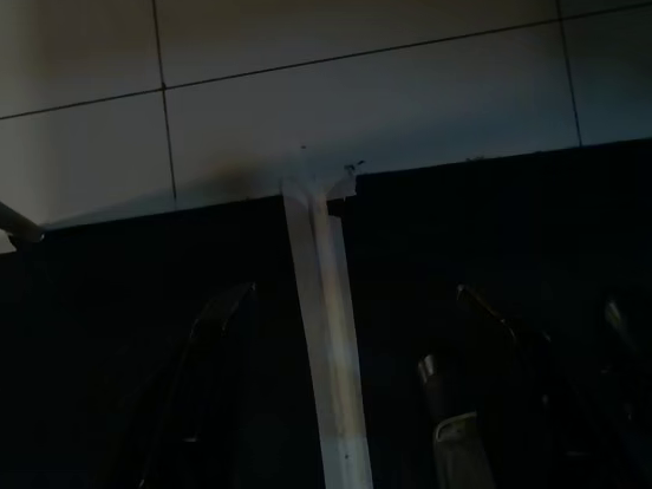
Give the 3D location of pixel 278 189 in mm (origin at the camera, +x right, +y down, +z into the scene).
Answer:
(-62, -71, 623)

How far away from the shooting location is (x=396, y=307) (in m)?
0.590

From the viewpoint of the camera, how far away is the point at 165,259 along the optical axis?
62.5cm

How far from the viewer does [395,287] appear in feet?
1.948

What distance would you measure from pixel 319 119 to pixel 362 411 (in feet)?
1.220

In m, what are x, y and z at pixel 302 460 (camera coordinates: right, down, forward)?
(-0.028, 0.260, 0.580)

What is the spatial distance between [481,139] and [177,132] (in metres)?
0.399

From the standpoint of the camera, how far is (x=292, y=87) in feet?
2.095

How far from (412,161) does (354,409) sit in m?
0.316

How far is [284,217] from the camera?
0.618 meters

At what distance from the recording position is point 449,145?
2.017ft

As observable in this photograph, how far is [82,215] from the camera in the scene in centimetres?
63.6

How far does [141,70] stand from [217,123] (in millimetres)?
137

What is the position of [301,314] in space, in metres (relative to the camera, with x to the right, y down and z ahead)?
(-0.031, 0.088, 0.602)

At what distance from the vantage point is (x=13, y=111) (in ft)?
2.177

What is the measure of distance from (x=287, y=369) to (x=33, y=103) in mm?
509

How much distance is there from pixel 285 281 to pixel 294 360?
9.8 centimetres

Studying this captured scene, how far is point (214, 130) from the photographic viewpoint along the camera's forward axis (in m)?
0.642
